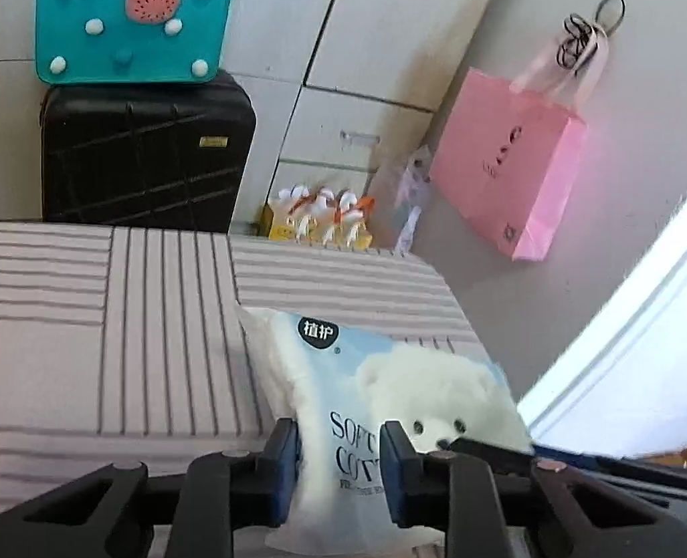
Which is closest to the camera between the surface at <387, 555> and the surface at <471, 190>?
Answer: the surface at <387, 555>
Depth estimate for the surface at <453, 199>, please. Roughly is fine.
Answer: 94 cm
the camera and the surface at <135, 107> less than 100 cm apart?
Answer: yes
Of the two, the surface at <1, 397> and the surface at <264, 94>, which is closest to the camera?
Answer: the surface at <1, 397>
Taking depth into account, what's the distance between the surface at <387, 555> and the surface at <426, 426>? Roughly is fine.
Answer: 6 cm
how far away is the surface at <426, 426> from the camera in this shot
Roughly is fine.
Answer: 19 cm
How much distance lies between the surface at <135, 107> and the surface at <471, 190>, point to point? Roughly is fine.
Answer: 60 cm
